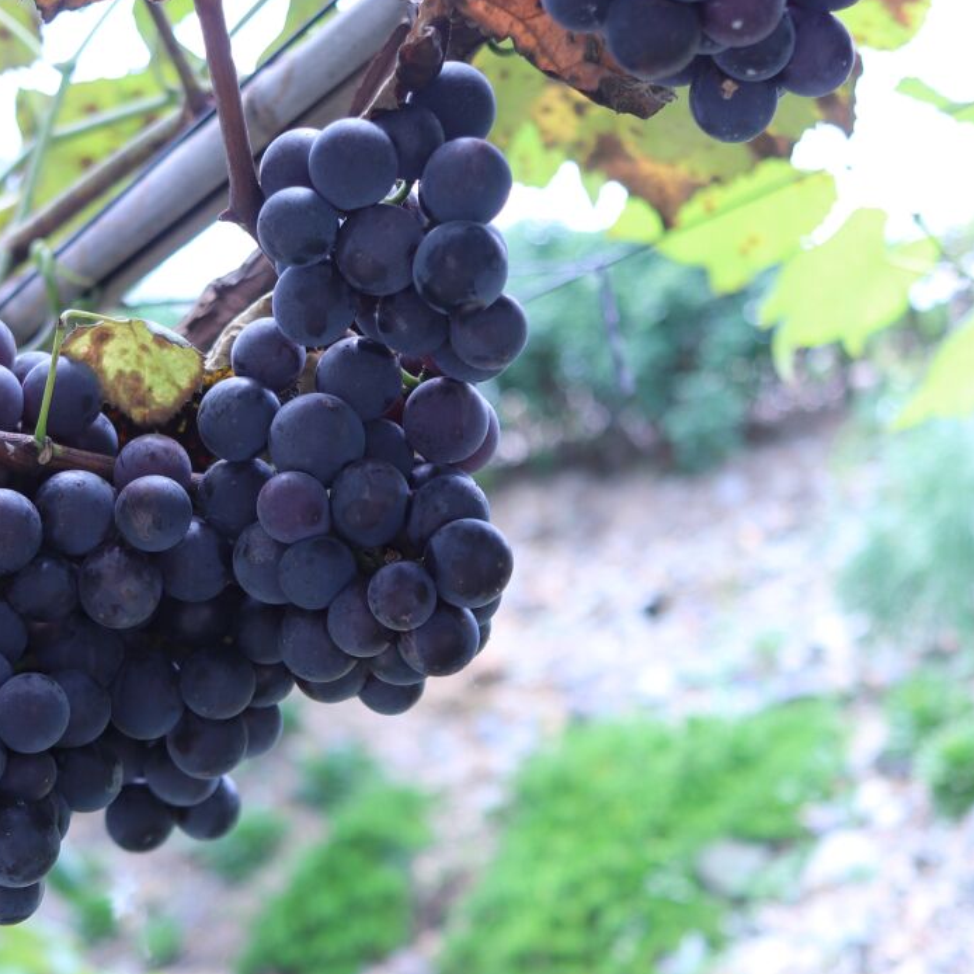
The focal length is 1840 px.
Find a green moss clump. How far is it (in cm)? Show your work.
Position in the image: (632, 841)
Endpoints: (448, 971), (830, 706)
Size in pixels = sqrt((830 - 448)**2 + (971 - 706)**2) = 465 px
Actual size ~ 48.3 cm
Distance from the camera = focal length * actual size / size in pixels = 1840 * 48.3 / 465 = 191.1 cm
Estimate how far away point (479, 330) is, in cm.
34.9
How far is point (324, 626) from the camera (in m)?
0.371
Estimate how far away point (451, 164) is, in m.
0.347
